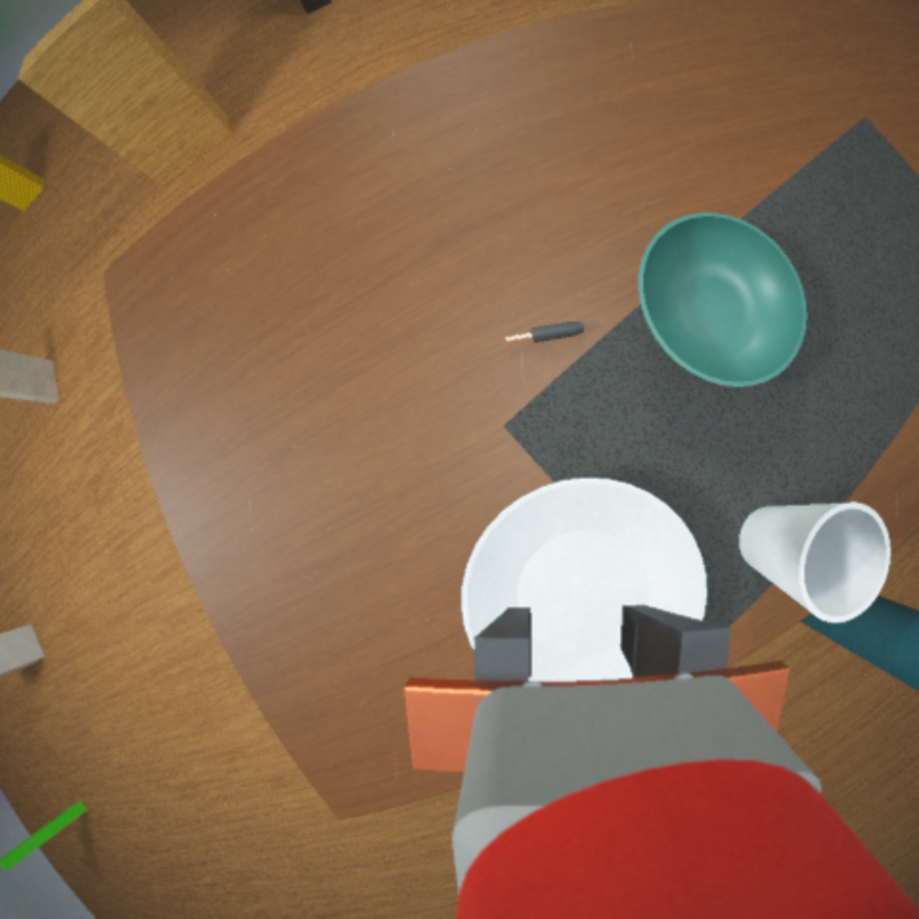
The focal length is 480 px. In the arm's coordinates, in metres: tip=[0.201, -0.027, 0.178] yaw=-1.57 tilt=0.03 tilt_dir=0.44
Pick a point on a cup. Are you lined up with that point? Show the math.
Cup: pixel (831, 558)
Spot straight below the gripper: (555, 552)
Gap right in the image ≈ 0.180 m
Gap up in the image ≈ -0.004 m
Image right, in the arm's axes = (cos(yaw), sin(yaw)) = (cos(-1.57), sin(-1.57)) = (0.001, -1.000)
Image up, in the arm's axes = (-sin(yaw), cos(yaw)) = (1.000, 0.001)
Move = gap right · image right + gap up · image up = 0.180 · (0.001, -1.000) + (-0.004) · (1.000, 0.001) = (-0.004, -0.180) m
New position = tip + move = (0.201, -0.027) + (-0.004, -0.180) = (0.197, -0.207) m
Distance to move = √((-0.004)² + (-0.180)²) = 0.180 m
Lined up (within 0.02 m)? 0.180 ≥ 0.02, so no
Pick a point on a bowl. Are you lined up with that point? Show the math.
Bowl: pixel (722, 299)
Spot straight below the gripper: (555, 552)
Gap right in the image ≈ 0.123 m
Gap up in the image ≈ 0.177 m
Image right, in the arm's axes = (cos(yaw), sin(yaw)) = (cos(-1.57), sin(-1.57)) = (0.001, -1.000)
Image up, in the arm's axes = (-sin(yaw), cos(yaw)) = (1.000, 0.001)
Move = gap right · image right + gap up · image up = 0.123 · (0.001, -1.000) + 0.177 · (1.000, 0.001) = (0.177, -0.123) m
New position = tip + move = (0.201, -0.027) + (0.177, -0.123) = (0.378, -0.150) m
Distance to move = √(0.177² + (-0.123)²) = 0.216 m
Lined up (within 0.02 m)? 0.216 ≥ 0.02, so no
